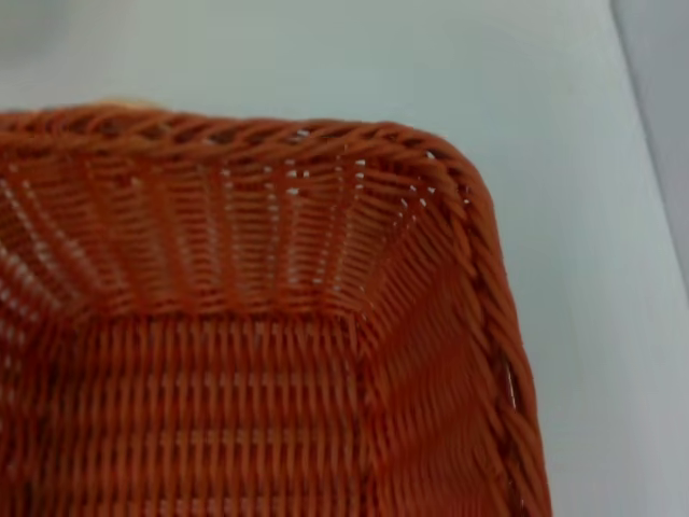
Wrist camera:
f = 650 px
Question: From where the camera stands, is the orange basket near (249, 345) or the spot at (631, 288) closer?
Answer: The orange basket near (249, 345)

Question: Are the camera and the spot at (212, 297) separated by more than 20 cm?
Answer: Yes

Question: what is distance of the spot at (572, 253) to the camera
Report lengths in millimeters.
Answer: ~359 mm

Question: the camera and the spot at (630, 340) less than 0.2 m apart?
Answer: No

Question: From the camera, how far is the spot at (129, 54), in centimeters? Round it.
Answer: ~36 cm

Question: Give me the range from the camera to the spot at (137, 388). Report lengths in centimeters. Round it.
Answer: ~28 cm

